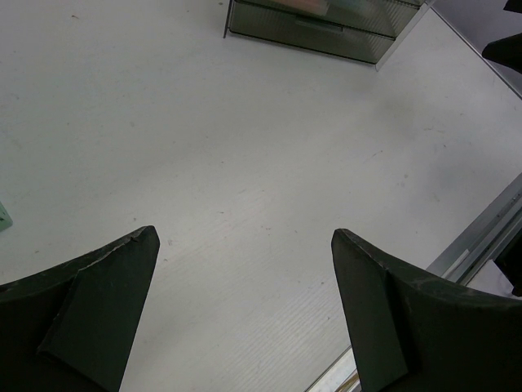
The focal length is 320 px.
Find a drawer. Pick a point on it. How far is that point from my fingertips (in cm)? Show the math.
Where the fingertips would meet: pixel (243, 235), depth ≈ 14.9 cm
Drawer: pixel (253, 20), depth ≈ 44.5 cm
Forward = object depth - fingertip depth = 44.5 - 14.9 = 29.6 cm
Right of the fingertips ≈ 0.3 cm
Down from the fingertips ≈ -26.6 cm
Straight-line distance = √(forward² + right² + down²) = √(29.6² + 0.3² + (-26.6)²) = 39.8 cm
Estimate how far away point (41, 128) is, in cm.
35.3
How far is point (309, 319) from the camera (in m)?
0.344
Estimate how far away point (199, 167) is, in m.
0.379
